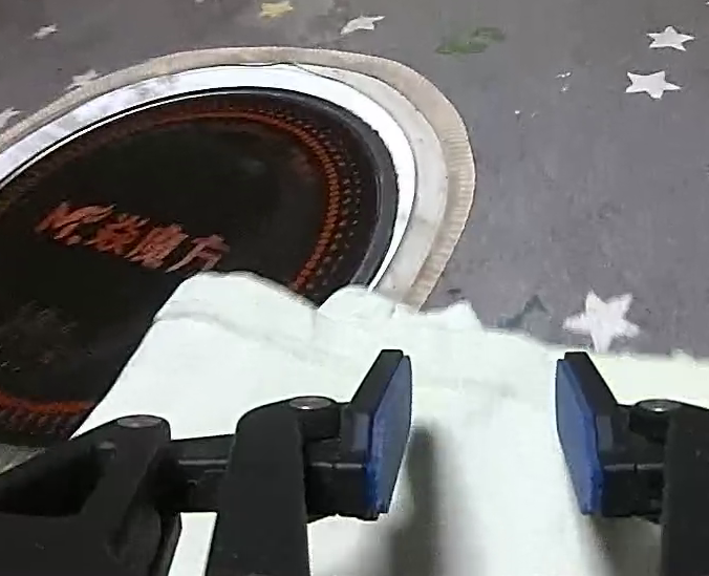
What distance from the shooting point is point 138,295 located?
0.986ft

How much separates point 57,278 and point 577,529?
10.05 inches

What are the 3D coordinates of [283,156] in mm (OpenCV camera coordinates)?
(-33, -58, 350)

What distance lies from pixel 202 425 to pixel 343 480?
9.8cm

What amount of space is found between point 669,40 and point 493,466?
0.909ft

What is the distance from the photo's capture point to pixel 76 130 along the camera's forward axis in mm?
418

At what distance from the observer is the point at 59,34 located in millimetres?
535

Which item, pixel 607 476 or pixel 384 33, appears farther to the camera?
pixel 384 33

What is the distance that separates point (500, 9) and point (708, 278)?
231mm

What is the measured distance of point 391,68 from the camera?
14.90 inches

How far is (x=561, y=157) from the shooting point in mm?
296

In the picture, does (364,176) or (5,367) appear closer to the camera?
(5,367)

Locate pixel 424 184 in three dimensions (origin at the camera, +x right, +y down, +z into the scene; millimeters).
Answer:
(27, -41, 307)

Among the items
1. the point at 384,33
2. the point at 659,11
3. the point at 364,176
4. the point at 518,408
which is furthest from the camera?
the point at 384,33

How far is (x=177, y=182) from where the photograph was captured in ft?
1.16

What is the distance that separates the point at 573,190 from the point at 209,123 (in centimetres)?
19.6

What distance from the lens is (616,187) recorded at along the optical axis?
0.28 metres

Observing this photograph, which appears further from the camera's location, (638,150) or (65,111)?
(65,111)

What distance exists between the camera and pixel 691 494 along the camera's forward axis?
0.07 metres

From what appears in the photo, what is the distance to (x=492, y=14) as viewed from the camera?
1.315 feet

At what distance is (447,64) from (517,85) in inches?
1.77

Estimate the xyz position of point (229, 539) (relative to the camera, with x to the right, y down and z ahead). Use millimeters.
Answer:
(-12, 24, 72)

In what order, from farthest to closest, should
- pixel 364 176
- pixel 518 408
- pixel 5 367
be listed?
1. pixel 364 176
2. pixel 5 367
3. pixel 518 408
